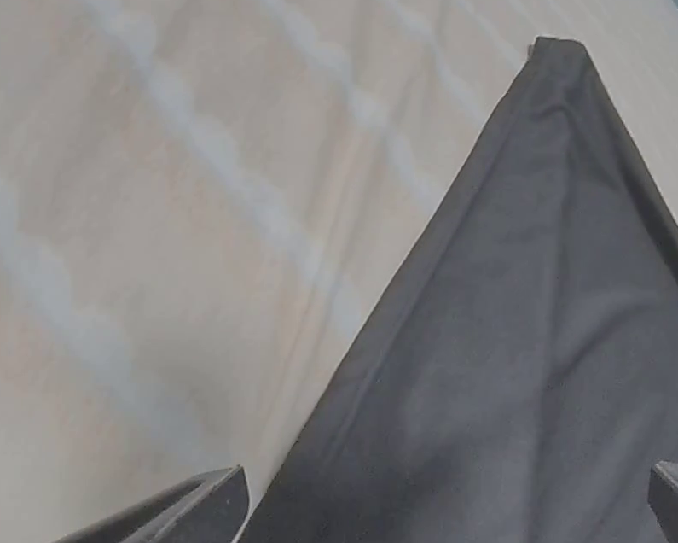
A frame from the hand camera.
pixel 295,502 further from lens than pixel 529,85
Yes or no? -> No.
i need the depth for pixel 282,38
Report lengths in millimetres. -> 197 millimetres.
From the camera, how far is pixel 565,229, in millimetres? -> 238 millimetres.
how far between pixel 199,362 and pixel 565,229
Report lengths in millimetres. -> 208 millimetres.
